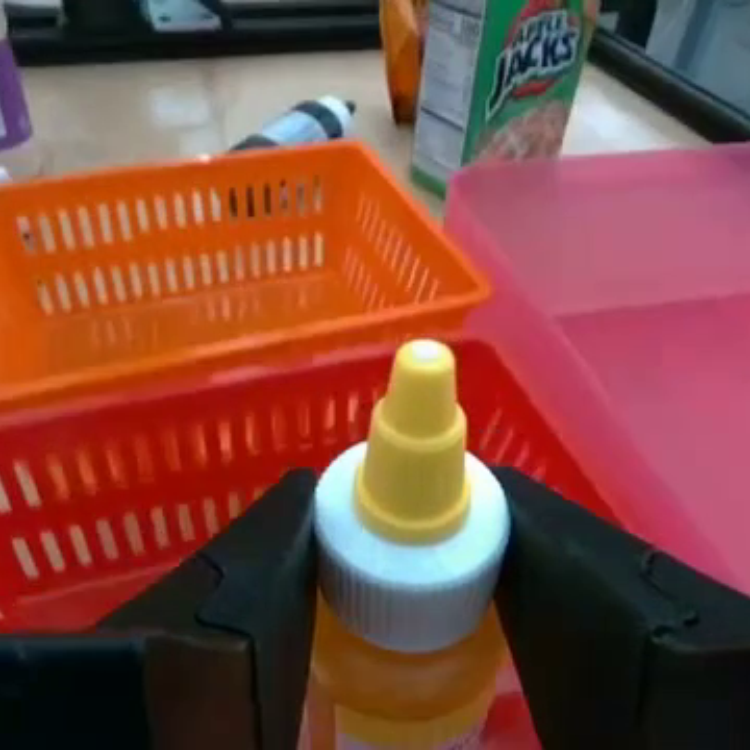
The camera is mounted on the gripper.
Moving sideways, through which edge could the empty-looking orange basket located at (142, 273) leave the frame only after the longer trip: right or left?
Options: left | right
right
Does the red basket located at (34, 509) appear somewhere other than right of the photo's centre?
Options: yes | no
yes
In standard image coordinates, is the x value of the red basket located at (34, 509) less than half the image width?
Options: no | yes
yes
